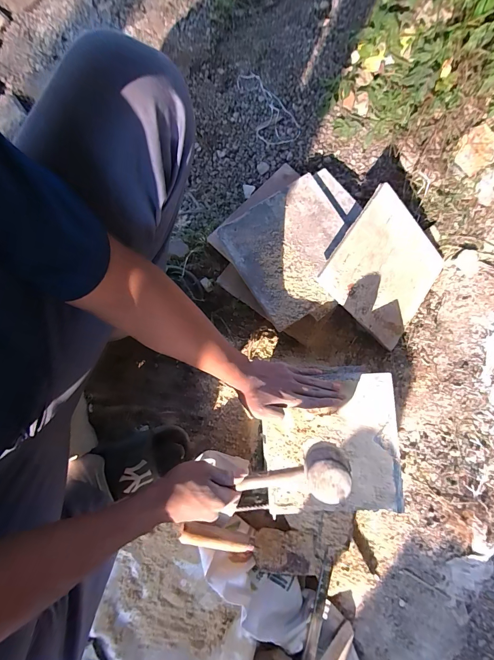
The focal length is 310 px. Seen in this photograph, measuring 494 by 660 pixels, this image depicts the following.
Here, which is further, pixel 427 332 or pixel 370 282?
pixel 427 332

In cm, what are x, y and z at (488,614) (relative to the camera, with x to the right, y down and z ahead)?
(48.3, 56.9, 62.8)

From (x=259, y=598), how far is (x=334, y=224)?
28.56 inches

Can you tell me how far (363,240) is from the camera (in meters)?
0.616

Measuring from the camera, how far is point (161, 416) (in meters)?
0.670

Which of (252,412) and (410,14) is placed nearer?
(252,412)

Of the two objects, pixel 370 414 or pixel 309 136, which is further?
pixel 309 136

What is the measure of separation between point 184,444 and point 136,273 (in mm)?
395

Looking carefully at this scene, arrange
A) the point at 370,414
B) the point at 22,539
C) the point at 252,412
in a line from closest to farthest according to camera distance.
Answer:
the point at 22,539 → the point at 252,412 → the point at 370,414

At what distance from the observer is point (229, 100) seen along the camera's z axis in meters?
0.755

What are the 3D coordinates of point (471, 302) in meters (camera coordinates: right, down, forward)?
(0.516, -0.064, 0.722)

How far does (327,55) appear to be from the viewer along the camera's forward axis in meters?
0.744

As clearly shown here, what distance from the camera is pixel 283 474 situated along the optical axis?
44.4cm

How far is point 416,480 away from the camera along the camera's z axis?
662 mm

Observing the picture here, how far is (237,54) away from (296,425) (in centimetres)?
85.1

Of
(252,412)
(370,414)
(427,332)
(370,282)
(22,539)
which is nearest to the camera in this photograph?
(22,539)

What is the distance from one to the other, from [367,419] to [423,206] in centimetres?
52.6

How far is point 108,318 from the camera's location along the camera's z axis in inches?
13.76

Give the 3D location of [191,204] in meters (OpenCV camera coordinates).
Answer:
(-0.130, -0.293, 0.733)

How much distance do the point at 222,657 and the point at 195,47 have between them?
1.276 m

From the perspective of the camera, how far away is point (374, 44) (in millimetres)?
729

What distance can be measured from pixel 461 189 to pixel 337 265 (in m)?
0.409

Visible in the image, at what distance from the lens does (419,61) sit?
68.7 centimetres
